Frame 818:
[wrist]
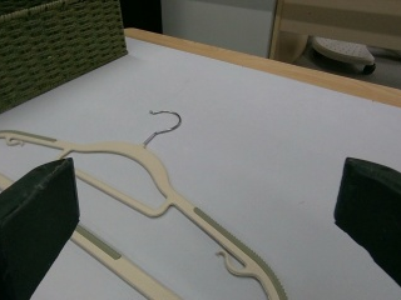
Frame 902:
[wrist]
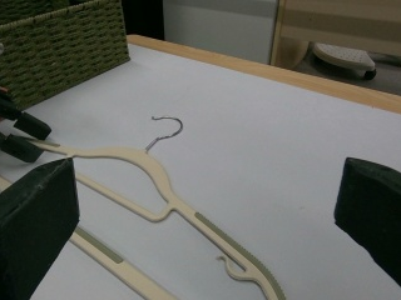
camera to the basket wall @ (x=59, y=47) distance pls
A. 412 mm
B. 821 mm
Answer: A
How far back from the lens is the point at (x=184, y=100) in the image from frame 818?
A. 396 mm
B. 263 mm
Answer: A
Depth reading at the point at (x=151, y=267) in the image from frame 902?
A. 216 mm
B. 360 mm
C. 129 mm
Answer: A
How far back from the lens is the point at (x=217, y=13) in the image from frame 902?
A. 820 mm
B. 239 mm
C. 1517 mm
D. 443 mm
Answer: C
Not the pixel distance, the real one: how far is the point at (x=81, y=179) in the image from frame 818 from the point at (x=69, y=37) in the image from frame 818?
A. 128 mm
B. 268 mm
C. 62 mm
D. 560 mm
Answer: B
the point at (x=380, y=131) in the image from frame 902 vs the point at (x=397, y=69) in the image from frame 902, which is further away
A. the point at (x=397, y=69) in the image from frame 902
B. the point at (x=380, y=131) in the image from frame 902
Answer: A
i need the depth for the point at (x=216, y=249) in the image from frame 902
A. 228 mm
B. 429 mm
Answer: A
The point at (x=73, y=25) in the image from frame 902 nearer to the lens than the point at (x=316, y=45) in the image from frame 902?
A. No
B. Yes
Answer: B
